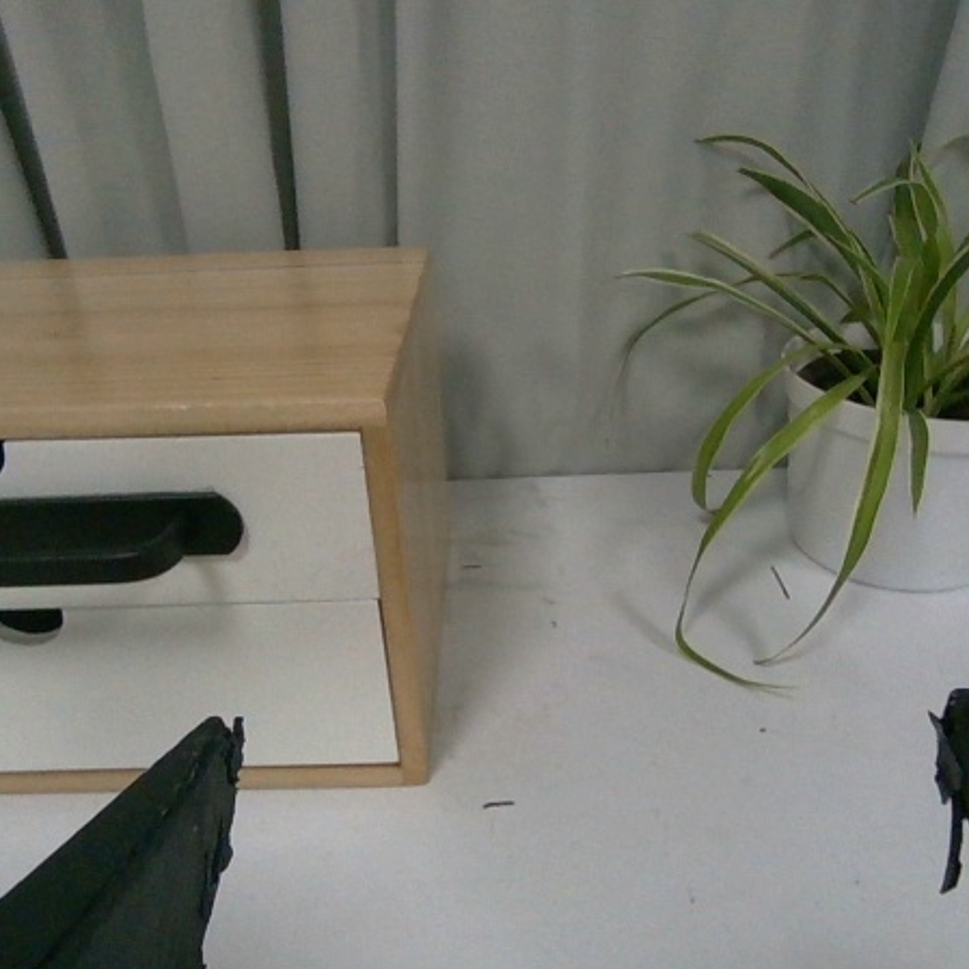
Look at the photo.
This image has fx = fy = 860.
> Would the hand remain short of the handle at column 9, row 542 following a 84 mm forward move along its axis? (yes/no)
Yes
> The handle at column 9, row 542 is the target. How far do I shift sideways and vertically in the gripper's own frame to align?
7.3 in left; 3.7 in down
